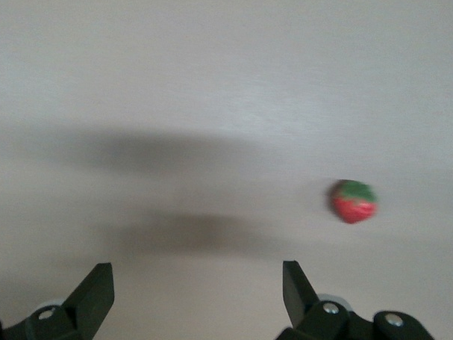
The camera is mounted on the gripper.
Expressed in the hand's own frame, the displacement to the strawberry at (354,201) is 119 mm to the right, 21 mm up and 63 mm forward.
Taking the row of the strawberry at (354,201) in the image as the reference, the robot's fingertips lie below it.
